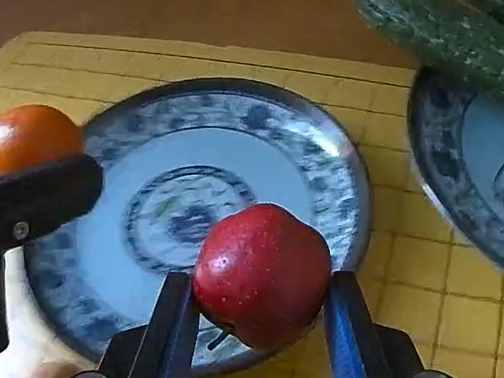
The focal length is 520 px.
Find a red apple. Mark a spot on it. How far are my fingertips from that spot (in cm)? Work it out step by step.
Where the fingertips would meet: at (269, 295), depth ≈ 12.9 cm
Red apple: at (264, 266), depth ≈ 10.4 cm
Forward = object depth - fingertip depth = 10.4 - 12.9 = -2.5 cm
Right of the fingertips ≈ -0.1 cm
Down from the fingertips ≈ -1.3 cm
Distance = √(forward² + right² + down²) = √((-2.5)² + (-0.1)² + (-1.3)²) = 2.8 cm
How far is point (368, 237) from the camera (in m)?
0.18
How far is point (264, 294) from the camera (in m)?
0.10
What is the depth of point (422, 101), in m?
0.23
